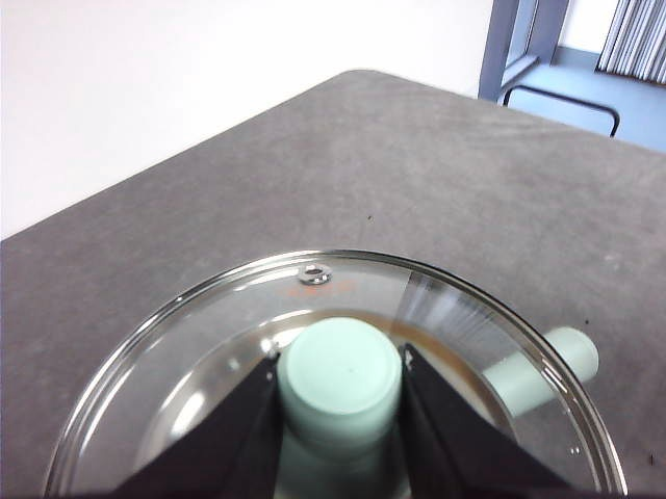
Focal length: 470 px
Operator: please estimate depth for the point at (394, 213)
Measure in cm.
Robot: 55.3
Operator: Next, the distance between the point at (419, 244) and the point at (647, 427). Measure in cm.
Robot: 25.4
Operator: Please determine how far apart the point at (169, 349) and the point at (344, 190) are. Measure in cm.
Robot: 44.2
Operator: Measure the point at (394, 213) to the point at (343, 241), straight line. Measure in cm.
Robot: 7.9
